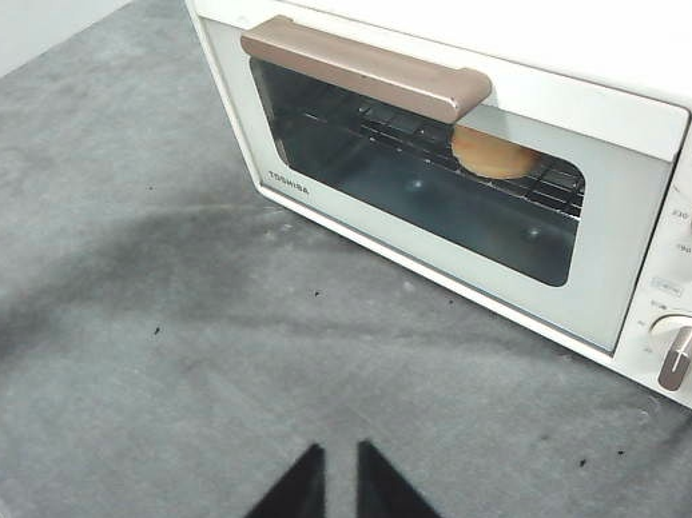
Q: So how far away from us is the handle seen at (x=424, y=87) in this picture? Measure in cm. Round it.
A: It's 26 centimetres away.
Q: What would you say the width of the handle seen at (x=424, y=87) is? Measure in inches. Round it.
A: Looks like 1 inch.
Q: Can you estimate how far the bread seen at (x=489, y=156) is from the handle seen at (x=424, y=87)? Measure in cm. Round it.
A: 8 centimetres
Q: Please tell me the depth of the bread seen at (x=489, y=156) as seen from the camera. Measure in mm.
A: Looks like 320 millimetres.
